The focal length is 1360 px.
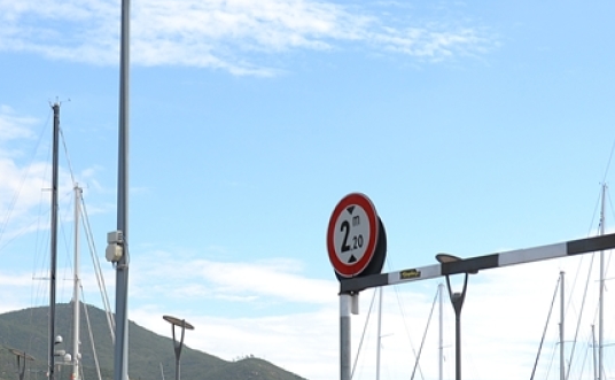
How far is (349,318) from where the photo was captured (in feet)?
32.9

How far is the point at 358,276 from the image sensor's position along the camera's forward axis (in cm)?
1002

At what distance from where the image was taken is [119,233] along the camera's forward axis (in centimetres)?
1786

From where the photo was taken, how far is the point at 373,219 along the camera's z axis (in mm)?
9894

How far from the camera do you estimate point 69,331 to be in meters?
63.4

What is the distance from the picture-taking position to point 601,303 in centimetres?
5955

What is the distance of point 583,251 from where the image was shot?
33.6ft
